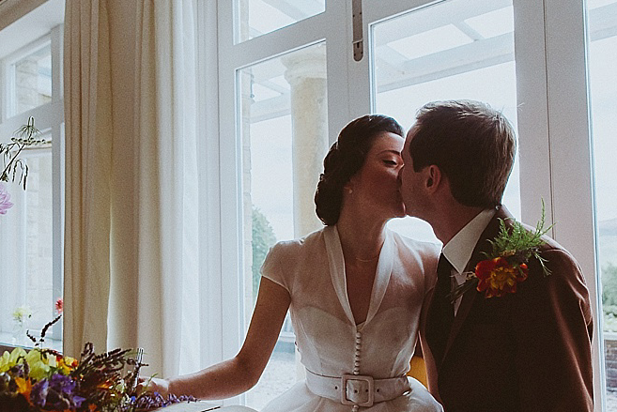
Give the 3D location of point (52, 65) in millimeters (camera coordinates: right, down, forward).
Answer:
(-1693, -929, 4252)

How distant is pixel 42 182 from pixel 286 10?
2.60m

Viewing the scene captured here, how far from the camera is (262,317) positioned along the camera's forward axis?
178cm

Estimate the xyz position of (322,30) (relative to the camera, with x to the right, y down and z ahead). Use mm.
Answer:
(54, -694, 2614)

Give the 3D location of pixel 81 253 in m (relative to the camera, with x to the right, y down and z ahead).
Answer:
(-1.14, 0.24, 3.19)

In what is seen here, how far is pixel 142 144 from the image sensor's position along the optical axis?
113 inches

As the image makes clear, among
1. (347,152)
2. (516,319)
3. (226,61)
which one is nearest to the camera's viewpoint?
(516,319)

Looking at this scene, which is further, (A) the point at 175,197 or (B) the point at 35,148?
(B) the point at 35,148

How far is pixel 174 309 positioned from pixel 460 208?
4.98ft

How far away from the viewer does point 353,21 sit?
2524mm

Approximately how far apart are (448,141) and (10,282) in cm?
424

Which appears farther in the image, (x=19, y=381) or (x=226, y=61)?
(x=226, y=61)

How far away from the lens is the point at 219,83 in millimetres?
3043

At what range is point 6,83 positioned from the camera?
15.9ft

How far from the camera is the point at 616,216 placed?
6.18ft

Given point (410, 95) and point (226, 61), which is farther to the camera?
point (226, 61)

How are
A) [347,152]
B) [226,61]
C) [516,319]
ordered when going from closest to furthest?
[516,319]
[347,152]
[226,61]

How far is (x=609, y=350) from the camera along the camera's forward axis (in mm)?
1891

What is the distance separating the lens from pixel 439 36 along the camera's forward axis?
231 centimetres

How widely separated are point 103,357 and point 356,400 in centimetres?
91

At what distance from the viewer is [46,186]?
4.57 m

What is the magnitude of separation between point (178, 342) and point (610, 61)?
6.12 feet

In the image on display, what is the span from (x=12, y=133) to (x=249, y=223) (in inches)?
98.5
